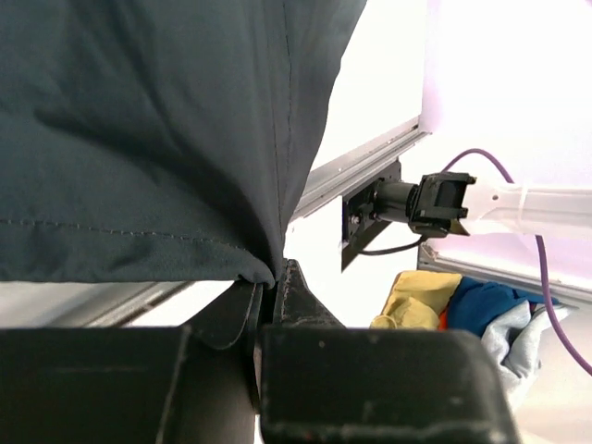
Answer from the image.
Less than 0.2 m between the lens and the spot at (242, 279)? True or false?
True.
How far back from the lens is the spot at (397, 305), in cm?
Its depth is about 76.0 cm.
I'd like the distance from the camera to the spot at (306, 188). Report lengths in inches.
The spot at (306, 188) sits about 16.6 in away.
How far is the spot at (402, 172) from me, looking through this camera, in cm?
Depth: 67.4 cm.
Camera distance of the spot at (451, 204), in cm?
The depth is 47.0 cm.
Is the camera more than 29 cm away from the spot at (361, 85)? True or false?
True.
